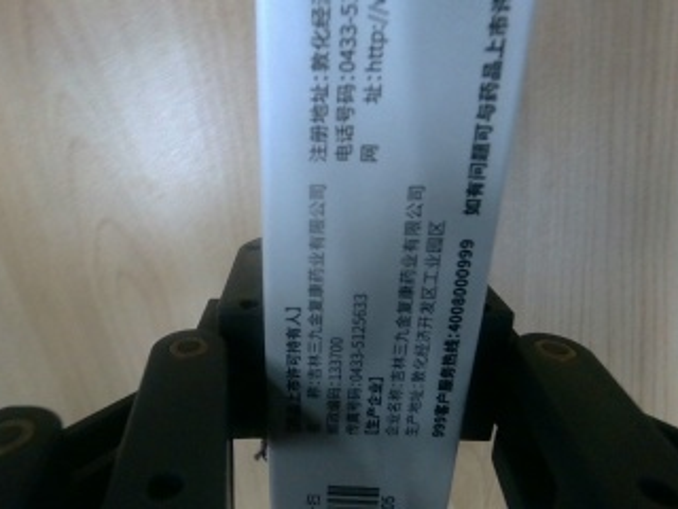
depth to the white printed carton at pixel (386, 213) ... 64 millimetres.
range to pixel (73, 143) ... 153 millimetres.
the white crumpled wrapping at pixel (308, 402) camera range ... No white crumpled wrapping in view.
